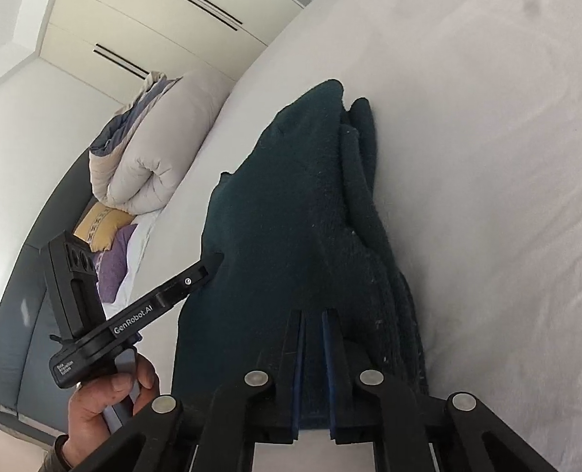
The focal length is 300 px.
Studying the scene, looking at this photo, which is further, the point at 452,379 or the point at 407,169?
the point at 407,169

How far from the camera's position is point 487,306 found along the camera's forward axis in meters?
0.116

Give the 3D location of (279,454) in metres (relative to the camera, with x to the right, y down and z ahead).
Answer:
(-0.011, 0.168, 0.187)

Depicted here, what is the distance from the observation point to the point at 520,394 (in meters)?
0.083

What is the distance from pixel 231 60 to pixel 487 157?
7.738 ft

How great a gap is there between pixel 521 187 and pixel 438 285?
70mm

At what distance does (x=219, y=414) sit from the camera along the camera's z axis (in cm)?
6.4

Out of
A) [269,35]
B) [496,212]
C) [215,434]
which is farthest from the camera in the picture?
[269,35]

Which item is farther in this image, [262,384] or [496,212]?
[496,212]

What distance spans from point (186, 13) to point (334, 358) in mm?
2492

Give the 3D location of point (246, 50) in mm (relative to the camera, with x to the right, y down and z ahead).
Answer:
(-353, -1395, 1934)

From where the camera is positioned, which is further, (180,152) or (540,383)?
(180,152)

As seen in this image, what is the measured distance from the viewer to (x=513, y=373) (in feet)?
0.297

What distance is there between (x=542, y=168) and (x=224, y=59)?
2.414m

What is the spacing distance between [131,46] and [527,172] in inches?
111.97

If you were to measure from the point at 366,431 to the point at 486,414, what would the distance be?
0.110 feet

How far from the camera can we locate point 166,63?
207.2 centimetres

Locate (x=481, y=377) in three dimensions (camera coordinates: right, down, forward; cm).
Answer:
(8.4, 6.2, 10.2)

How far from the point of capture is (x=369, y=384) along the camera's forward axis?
0.245 feet

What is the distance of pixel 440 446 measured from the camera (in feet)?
0.198

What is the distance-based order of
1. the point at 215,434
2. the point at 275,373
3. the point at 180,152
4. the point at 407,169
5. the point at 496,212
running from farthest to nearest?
1. the point at 180,152
2. the point at 407,169
3. the point at 496,212
4. the point at 275,373
5. the point at 215,434

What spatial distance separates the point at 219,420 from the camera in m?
0.062

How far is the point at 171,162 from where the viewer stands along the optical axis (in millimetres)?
1179
